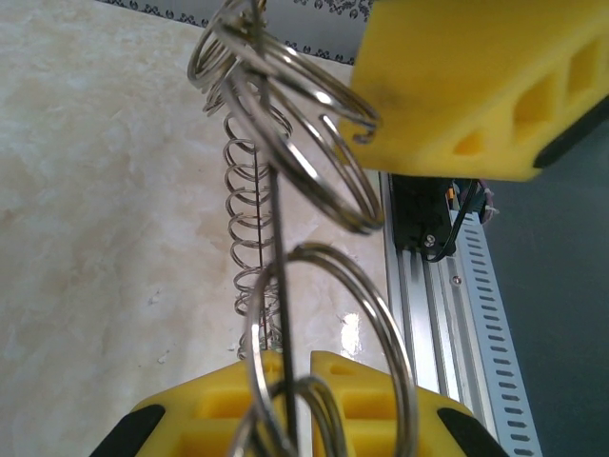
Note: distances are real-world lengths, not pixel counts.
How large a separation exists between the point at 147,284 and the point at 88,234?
7.5 cm

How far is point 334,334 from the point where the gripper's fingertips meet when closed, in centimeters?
25.3

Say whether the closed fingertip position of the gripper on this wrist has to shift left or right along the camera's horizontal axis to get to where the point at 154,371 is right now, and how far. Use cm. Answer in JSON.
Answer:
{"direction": "left", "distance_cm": 11.2}

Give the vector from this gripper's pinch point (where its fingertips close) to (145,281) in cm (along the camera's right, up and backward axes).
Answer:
(-13.4, -0.9, -23.2)

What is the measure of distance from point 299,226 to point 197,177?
0.122 m

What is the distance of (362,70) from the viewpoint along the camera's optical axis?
81 mm

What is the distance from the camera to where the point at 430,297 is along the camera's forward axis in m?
0.383

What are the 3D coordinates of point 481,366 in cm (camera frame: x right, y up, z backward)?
(17.4, -12.8, -35.3)

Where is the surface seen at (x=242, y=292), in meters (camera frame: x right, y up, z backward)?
(-0.051, -0.055, -0.339)

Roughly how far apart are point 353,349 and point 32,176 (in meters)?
0.345

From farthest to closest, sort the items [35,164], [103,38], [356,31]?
[356,31] > [103,38] > [35,164]

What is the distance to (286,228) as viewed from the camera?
15.38 inches

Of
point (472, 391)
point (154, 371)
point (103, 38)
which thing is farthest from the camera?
point (103, 38)

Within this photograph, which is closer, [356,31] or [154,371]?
[154,371]

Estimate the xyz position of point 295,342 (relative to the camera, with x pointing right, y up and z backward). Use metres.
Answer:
(-0.002, -0.096, -0.325)

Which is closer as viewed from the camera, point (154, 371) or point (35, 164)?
point (154, 371)

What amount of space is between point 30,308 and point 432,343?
0.348m

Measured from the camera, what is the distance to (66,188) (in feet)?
1.180

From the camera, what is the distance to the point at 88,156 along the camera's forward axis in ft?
1.266

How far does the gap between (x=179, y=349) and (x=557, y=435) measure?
34.1 centimetres

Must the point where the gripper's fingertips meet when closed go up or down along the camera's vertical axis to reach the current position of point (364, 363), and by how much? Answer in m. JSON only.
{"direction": "down", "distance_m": 0.082}

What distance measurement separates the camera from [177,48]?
1.711ft

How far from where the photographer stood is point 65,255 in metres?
0.322

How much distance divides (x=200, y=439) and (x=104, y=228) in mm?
332

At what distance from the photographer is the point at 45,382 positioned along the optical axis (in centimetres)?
26.8

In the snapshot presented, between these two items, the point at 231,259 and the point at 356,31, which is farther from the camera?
the point at 356,31

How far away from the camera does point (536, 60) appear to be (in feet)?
0.206
